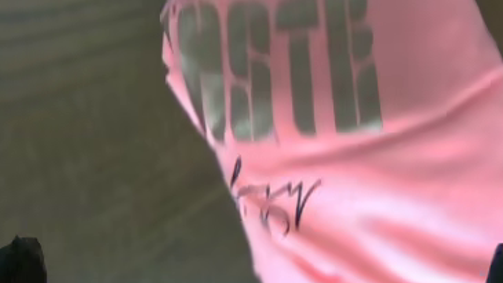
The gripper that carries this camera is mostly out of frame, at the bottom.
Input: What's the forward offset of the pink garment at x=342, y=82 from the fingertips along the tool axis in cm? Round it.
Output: Roughly 11cm ahead of the tips.
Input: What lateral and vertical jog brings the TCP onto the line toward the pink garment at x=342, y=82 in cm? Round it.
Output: I'd say 3cm to the right and 0cm up.
